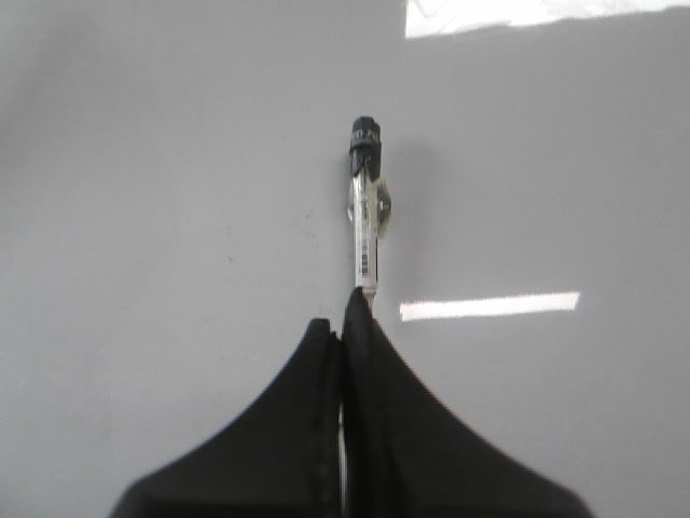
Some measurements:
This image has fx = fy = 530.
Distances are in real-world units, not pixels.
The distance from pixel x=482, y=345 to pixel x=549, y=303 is 2.1 in.
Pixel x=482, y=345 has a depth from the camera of 13.6 in.
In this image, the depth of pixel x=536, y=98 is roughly 14.9 in.
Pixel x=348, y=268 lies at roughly 14.1 in from the camera.
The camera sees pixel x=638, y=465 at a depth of 12.9 in.
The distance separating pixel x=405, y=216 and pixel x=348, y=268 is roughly 2.1 in.
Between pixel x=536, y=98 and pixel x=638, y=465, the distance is 9.8 in.
